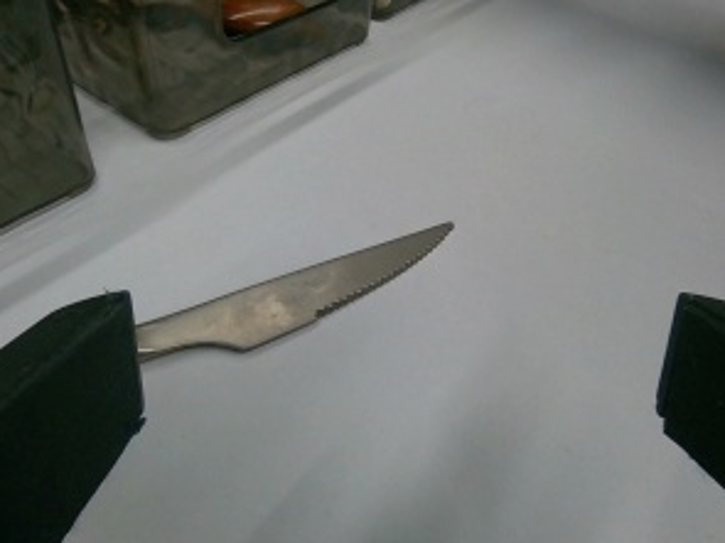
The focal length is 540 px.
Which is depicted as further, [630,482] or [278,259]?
[278,259]

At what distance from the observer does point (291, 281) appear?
0.609 feet

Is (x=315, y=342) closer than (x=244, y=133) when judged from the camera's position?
Yes

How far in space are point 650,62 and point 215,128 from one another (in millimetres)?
276

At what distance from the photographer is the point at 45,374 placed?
62 mm

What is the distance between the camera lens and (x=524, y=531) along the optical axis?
0.14m

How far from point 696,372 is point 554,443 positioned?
0.09 metres

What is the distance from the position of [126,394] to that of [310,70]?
0.774 ft

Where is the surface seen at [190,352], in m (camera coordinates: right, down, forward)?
(-0.053, 0.025, 0.163)

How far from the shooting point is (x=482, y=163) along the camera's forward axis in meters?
0.25

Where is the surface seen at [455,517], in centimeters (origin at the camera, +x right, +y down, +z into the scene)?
(2.5, 6.6, 14.2)

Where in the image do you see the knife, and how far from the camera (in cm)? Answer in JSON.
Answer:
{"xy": [323, 291], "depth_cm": 18.5}

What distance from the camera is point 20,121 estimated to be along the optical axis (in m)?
0.17

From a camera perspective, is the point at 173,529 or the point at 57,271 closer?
the point at 173,529

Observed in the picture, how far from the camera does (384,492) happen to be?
0.471 feet

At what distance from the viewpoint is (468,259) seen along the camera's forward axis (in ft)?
0.67

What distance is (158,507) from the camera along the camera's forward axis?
13.3 cm

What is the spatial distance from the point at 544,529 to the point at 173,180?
177 millimetres
